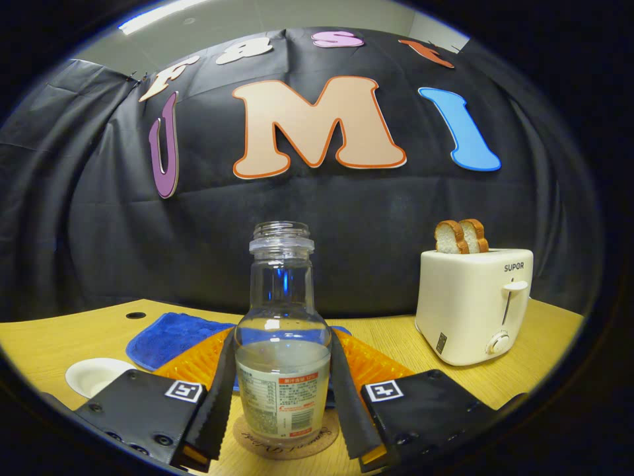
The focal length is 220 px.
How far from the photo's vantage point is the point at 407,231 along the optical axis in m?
0.401

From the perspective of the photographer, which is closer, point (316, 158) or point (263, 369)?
point (263, 369)

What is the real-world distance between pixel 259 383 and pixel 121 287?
812 mm

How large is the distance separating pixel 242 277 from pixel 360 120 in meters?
0.484

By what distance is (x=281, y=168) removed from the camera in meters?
0.406

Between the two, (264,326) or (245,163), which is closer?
(264,326)

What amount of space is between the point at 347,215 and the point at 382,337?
0.275m

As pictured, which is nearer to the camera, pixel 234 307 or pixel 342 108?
pixel 342 108

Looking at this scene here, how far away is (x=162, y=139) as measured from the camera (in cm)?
41.0

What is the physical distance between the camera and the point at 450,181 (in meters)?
0.378

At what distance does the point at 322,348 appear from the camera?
0.106m

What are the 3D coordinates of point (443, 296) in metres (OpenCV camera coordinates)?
(0.183, 0.090, 0.249)

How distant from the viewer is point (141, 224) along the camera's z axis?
1.554 ft

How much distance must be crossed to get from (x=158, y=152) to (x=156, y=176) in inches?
3.22

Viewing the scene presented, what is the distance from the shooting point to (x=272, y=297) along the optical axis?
11.1 centimetres

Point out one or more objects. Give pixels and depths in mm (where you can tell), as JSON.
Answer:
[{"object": "blue cloth", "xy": [173, 335], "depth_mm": 247}, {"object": "cream toaster", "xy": [473, 304]}, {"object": "round cork coaster", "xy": [289, 451]}]

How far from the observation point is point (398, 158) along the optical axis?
39.0 cm

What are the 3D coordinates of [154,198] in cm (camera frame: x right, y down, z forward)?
(-46.3, -13.5, 46.2)
